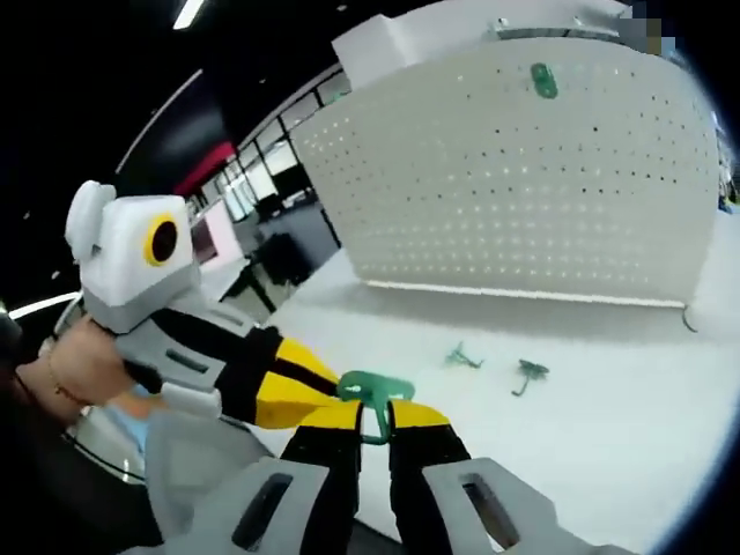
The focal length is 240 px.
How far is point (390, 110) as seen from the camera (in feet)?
0.90

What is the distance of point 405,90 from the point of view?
24.3 centimetres

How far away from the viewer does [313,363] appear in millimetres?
139

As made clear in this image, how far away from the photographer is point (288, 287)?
274.1 cm

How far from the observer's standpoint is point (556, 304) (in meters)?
0.30

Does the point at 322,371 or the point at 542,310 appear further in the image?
the point at 542,310

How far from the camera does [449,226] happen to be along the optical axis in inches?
13.86

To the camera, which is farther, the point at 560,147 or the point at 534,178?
the point at 534,178

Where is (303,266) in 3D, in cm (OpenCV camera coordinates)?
(-83.4, -23.3, 280.9)

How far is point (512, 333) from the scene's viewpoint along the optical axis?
304mm

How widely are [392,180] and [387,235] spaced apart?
0.346ft

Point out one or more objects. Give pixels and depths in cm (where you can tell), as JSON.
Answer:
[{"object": "pegboard", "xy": [544, 185], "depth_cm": 23.0}, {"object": "white table", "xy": [648, 439]}]

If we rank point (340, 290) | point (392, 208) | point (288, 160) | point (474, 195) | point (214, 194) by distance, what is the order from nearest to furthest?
point (474, 195) → point (392, 208) → point (340, 290) → point (288, 160) → point (214, 194)

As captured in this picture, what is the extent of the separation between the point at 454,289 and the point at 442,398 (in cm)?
21.0

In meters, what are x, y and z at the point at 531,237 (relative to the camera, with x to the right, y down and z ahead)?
(0.217, -0.067, 0.285)

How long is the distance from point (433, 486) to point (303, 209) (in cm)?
254.2

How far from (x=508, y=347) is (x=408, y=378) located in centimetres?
14.4

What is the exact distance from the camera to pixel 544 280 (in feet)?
1.02
